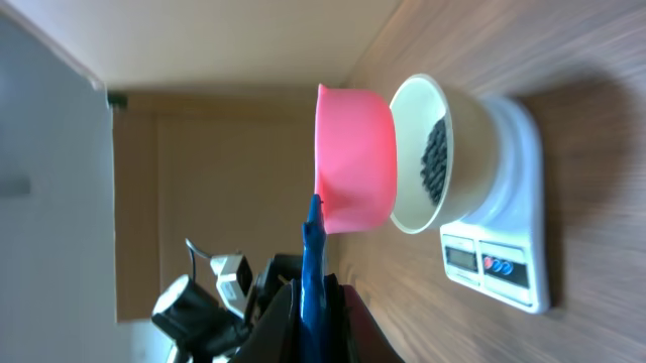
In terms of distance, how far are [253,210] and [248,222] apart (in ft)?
0.143

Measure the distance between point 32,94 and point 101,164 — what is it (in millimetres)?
719

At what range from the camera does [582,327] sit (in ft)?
0.874

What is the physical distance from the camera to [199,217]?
1077 mm

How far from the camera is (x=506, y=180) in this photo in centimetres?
30.5

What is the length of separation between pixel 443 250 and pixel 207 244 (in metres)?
0.840

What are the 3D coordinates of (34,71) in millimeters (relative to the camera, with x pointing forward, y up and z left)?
(2464, 835, 2166)

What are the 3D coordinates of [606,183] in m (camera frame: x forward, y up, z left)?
(0.248, -0.002, -0.219)

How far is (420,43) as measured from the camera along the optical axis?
1.781 feet

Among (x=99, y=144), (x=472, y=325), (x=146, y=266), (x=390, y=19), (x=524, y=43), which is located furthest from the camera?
(x=99, y=144)

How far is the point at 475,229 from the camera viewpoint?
0.365m

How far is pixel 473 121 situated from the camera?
0.295m

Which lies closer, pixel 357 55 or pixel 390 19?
pixel 390 19

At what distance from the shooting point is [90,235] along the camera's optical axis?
8.252 ft

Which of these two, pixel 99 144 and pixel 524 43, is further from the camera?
pixel 99 144

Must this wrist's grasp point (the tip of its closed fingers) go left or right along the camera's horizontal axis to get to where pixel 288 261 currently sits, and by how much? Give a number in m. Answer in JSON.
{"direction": "left", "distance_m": 0.044}

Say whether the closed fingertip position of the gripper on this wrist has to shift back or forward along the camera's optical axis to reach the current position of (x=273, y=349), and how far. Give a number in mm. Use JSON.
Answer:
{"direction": "back", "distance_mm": 35}

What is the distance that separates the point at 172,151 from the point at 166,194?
141 mm

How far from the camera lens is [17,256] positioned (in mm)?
2434

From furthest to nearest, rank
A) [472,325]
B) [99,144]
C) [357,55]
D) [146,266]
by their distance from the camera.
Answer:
[99,144], [146,266], [357,55], [472,325]

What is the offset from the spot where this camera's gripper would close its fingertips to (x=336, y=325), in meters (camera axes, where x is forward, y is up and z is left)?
(-0.019, 0.001, -0.004)

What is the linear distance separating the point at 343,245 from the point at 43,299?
2.663 metres

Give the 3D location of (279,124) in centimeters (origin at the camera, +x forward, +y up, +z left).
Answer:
(112.3, 19.3, 13.9)

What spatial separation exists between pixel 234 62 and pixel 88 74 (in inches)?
18.27

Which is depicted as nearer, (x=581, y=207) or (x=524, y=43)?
(x=581, y=207)

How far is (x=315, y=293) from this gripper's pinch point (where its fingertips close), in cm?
2.2

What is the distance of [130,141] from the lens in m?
1.059
